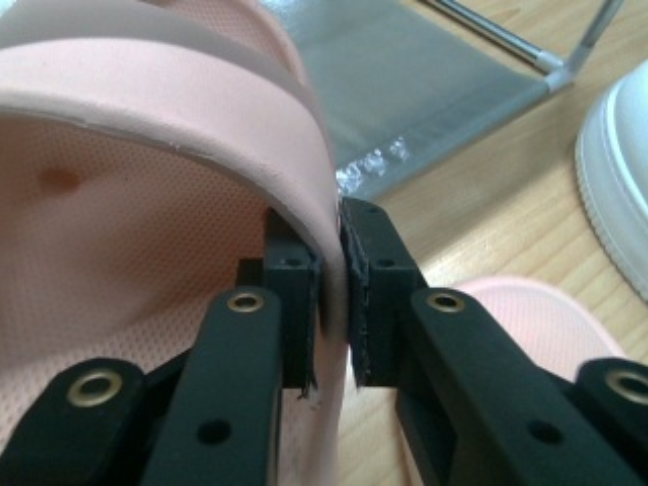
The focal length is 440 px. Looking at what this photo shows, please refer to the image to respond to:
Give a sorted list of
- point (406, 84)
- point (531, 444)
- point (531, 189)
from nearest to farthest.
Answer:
point (531, 444) < point (531, 189) < point (406, 84)

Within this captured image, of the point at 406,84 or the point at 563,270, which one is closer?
the point at 563,270

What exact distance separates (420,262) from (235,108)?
0.150 metres

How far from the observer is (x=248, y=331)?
0.067 m

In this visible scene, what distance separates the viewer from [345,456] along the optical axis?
0.539 ft

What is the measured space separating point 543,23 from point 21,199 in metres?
0.389

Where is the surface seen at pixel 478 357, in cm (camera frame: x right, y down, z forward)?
(2.1, 1.6, 6.3)

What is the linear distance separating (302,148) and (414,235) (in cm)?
13.8

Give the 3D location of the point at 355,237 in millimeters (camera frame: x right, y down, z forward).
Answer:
(6, -1, 93)

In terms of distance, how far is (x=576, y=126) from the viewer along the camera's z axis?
28.7cm

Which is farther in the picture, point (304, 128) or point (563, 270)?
point (563, 270)

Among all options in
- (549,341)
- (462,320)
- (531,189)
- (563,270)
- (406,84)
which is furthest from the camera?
(406,84)

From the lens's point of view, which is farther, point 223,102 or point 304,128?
point 304,128

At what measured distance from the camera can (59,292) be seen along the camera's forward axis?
0.426ft

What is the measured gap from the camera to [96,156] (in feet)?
0.454

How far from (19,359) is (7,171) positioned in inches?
2.08

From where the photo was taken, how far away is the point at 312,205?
89mm

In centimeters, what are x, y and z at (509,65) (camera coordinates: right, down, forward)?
(13.0, -12.5, 31.8)

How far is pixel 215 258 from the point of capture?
148 mm

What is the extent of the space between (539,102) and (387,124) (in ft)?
0.346

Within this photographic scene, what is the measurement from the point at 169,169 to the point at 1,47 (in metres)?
0.073

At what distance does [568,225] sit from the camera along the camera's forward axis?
23.9 centimetres

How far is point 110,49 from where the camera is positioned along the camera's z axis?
0.261 feet
